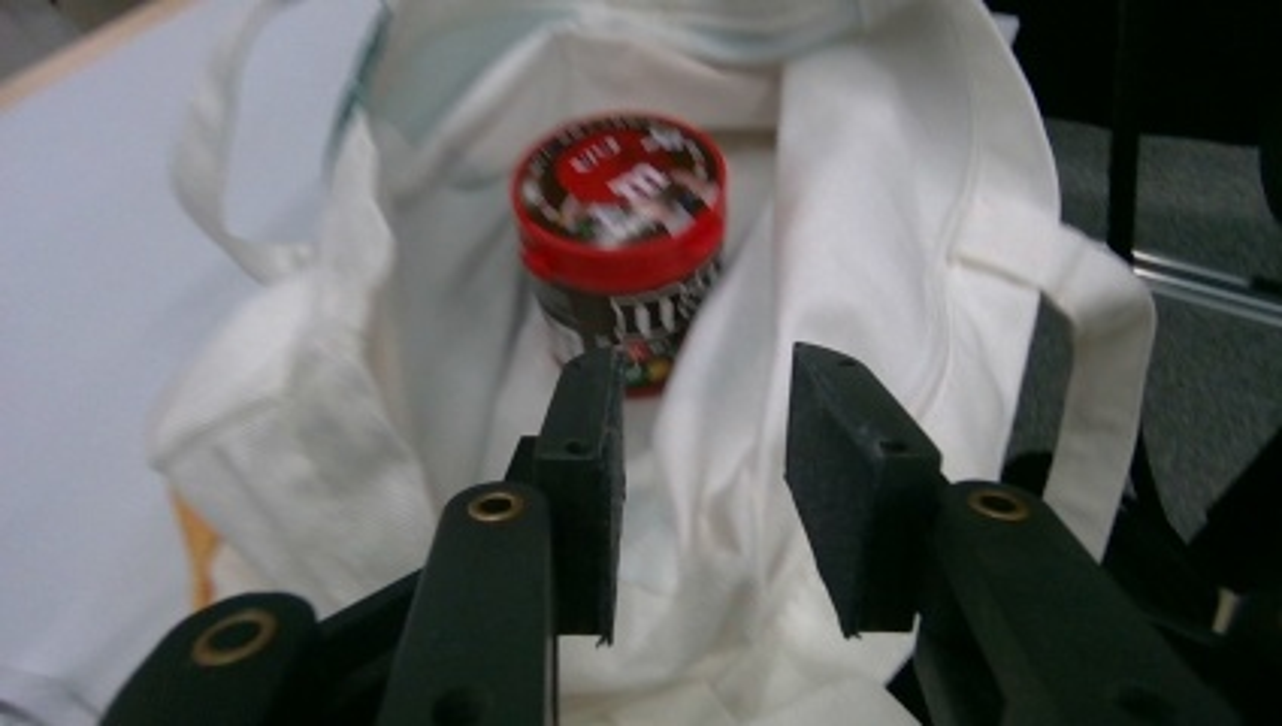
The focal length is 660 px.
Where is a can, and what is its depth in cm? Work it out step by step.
Location: (621, 176)
Endpoints: (521, 252), (718, 252)
Apparent size = 718 - 521 = 197 px
Actual size ≈ 5.7 cm
Depth = focal length · actual size / apparent size = 660 · 5.7 / 197 = 19.1 cm
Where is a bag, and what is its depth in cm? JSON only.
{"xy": [361, 394], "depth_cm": 14.0}
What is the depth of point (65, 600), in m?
0.20
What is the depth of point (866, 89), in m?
0.23
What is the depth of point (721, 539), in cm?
15.5
